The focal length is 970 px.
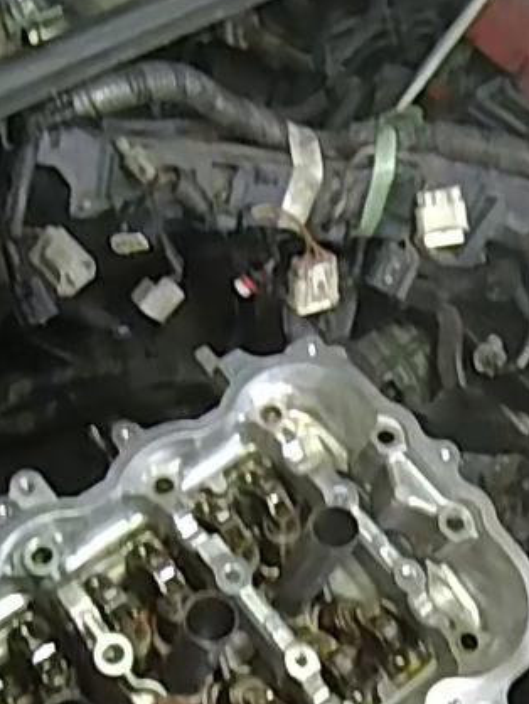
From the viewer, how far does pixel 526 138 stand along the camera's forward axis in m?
0.580

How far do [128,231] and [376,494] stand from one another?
0.223 meters

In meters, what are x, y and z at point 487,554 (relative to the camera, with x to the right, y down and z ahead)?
(0.127, 0.116, 0.547)

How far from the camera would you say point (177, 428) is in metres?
0.535

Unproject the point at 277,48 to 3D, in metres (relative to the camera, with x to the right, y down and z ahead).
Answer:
(0.008, -0.214, 0.711)

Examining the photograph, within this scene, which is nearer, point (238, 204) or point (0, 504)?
point (0, 504)

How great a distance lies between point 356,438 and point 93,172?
0.219 meters

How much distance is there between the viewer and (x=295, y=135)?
1.830 ft

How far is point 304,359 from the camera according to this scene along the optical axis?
0.566m

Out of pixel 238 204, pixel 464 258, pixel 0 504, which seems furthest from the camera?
pixel 464 258

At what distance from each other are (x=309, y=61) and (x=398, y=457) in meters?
0.311

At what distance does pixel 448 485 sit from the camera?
544 mm

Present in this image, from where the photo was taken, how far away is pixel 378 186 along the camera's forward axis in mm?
578

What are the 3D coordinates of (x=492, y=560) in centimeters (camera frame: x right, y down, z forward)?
(12.9, 11.8, 54.3)

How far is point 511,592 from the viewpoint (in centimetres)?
53.2

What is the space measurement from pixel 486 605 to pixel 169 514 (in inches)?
7.41

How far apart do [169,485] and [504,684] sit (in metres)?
0.206

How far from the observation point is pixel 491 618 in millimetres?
544

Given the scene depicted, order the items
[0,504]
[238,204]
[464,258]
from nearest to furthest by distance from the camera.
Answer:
[0,504] → [238,204] → [464,258]

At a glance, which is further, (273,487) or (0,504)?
(273,487)

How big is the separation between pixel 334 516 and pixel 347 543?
17mm

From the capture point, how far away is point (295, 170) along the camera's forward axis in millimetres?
557
